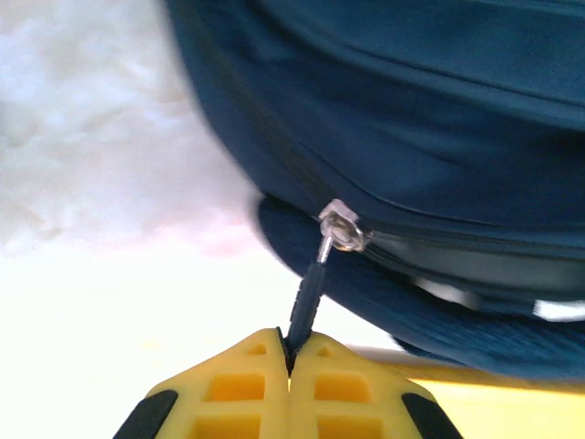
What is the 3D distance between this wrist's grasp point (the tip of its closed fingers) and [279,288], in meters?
0.068

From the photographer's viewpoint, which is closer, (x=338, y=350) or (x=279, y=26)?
(x=338, y=350)

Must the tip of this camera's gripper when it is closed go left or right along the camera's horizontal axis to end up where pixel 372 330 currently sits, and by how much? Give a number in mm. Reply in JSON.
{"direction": "right", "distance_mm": 37}

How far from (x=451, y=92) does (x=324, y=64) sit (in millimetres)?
53

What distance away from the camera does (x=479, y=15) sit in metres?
0.140

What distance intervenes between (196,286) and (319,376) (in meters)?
0.106

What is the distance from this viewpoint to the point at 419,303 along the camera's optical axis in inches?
5.71

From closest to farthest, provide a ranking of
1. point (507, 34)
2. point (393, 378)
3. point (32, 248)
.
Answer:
point (393, 378)
point (507, 34)
point (32, 248)

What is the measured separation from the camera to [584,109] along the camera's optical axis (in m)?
0.138

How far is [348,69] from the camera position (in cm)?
14.8

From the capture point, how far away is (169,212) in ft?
0.529

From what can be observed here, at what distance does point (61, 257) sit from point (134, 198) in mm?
48

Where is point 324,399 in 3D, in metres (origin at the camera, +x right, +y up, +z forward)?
(0.008, -0.036, 0.072)

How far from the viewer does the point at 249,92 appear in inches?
5.77

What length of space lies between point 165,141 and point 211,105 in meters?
0.026

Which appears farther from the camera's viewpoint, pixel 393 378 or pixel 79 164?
pixel 79 164

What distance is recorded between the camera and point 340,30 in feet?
0.477

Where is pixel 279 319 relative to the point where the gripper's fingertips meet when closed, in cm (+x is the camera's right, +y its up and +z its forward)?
(-0.4, -1.0, 6.9)

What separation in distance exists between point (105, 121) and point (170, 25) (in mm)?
50

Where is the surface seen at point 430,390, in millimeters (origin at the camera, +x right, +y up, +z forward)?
(65, -75, 160)

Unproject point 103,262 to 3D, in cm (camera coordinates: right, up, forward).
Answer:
(-8.6, -1.9, 16.8)

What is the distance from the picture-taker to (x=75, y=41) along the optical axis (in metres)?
0.155

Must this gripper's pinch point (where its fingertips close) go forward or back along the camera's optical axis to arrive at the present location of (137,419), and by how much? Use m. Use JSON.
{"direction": "back", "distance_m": 0.038}

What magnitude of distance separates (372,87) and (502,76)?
5.1 cm

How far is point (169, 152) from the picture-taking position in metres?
0.158

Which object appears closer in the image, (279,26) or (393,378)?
(393,378)

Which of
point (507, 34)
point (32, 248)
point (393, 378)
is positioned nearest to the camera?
point (393, 378)
